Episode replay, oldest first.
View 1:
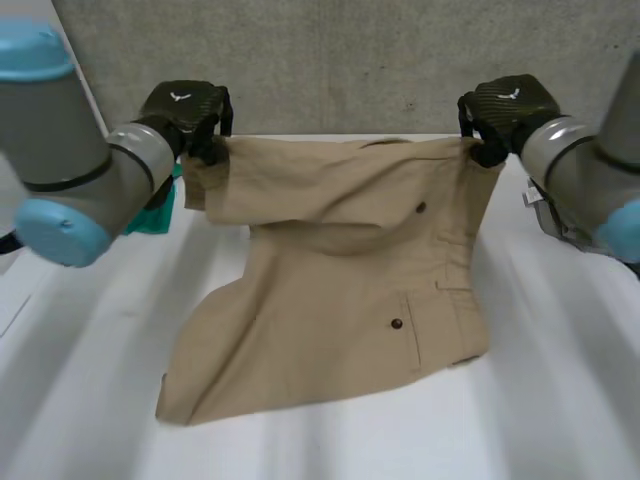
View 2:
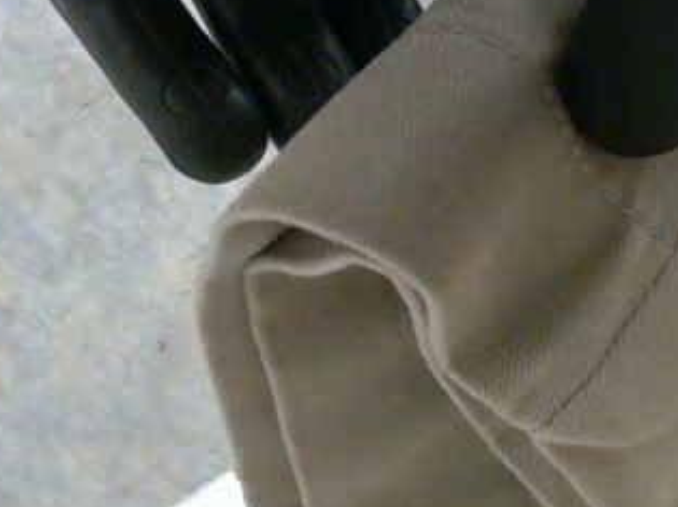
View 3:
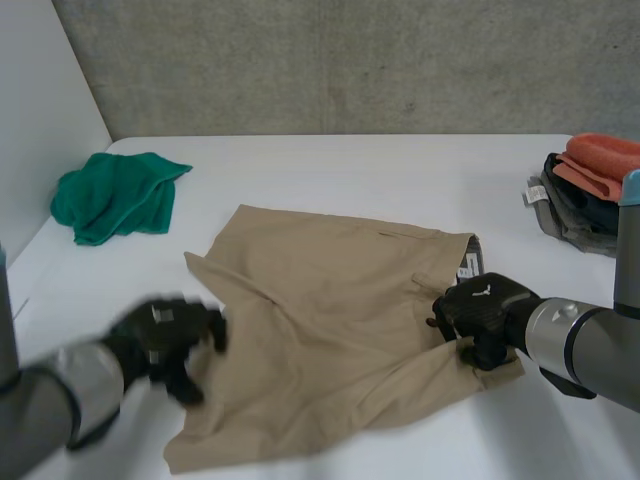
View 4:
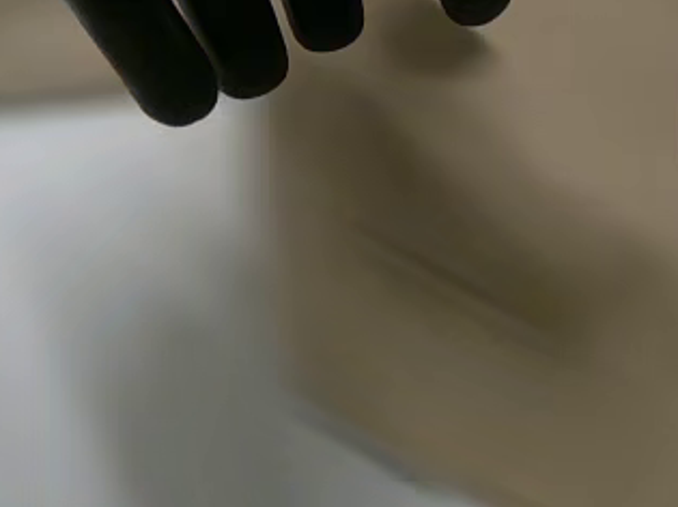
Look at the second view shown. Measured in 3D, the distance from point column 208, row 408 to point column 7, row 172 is 204 mm.
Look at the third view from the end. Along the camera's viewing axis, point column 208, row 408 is 601 mm out.
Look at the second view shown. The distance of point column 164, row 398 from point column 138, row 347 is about 41 mm.
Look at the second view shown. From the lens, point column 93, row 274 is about 561 mm away.
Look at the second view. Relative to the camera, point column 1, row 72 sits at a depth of 525 mm.
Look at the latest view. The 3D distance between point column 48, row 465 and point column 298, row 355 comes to 67 mm.
